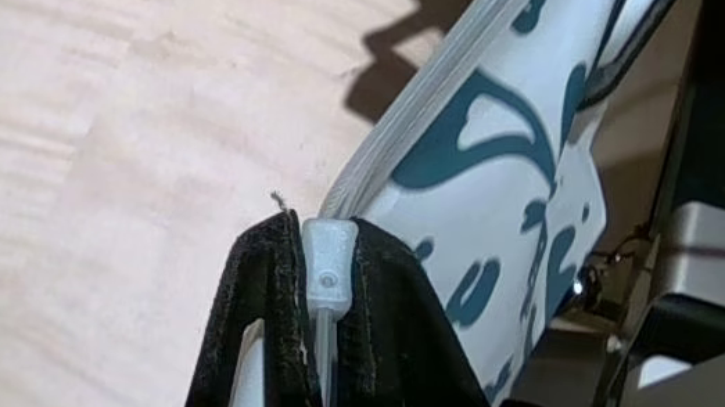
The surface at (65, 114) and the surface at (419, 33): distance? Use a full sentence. The surface at (419, 33) lies at a distance from the surface at (65, 114) of about 6.0 inches.
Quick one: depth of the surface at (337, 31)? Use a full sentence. The estimated depth of the surface at (337, 31) from the camera is 15.3 inches.
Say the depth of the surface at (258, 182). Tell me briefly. The depth of the surface at (258, 182) is 14.1 inches.
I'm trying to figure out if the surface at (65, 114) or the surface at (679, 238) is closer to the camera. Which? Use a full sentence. From the camera's viewpoint, the closer of the surface at (65, 114) and the surface at (679, 238) is the surface at (65, 114).
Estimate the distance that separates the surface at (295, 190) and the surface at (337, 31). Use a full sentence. The real-world distance between the surface at (295, 190) and the surface at (337, 31) is approximately 2.9 inches.
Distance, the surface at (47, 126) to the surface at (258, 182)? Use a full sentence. The surface at (258, 182) lies at a distance from the surface at (47, 126) of about 3.4 inches.
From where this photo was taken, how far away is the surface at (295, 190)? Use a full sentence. Along the camera's viewing axis, the surface at (295, 190) is 14.2 inches out.
